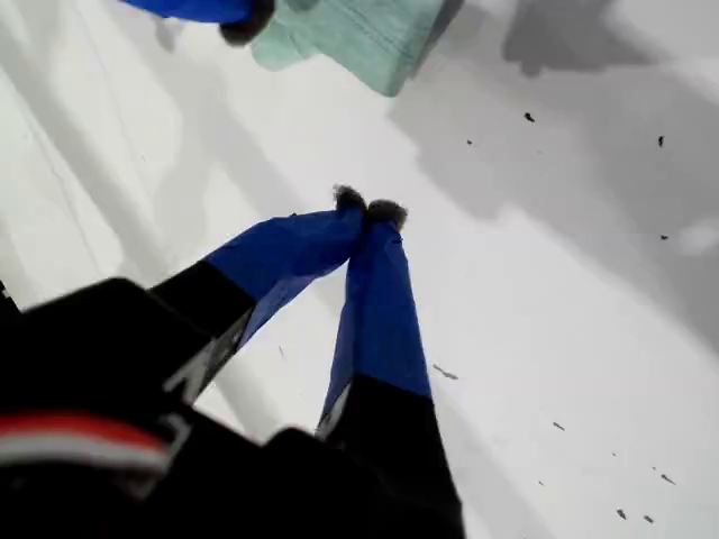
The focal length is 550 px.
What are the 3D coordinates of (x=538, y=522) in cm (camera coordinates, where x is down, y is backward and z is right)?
(11.9, -26.0, 8.5)

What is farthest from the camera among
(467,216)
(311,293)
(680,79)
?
(311,293)

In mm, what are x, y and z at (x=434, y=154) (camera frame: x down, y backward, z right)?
(-46, -218, 31)

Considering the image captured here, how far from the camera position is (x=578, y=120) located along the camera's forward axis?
0.177 meters

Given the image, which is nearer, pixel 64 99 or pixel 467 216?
pixel 467 216

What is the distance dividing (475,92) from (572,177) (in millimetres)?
45

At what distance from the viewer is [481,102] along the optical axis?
196mm

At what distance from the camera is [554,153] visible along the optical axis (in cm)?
18.7

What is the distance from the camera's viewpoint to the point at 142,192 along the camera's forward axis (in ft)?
1.304

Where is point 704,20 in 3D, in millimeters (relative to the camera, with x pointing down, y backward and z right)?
(-65, -145, 91)

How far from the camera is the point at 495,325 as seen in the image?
23.0 cm

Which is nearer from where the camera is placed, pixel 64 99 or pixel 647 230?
pixel 647 230

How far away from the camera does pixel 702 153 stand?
0.158 metres

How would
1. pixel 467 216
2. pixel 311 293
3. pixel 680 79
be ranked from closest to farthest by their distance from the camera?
pixel 680 79 → pixel 467 216 → pixel 311 293

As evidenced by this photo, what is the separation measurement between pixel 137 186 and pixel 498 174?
0.939 ft

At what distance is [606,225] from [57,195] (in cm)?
48.2

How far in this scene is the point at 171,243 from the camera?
0.398 m

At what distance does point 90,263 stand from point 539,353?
443mm

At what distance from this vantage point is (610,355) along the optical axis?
20.2cm

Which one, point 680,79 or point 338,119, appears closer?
point 680,79

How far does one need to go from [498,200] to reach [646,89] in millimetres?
62

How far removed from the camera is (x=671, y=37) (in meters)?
0.151
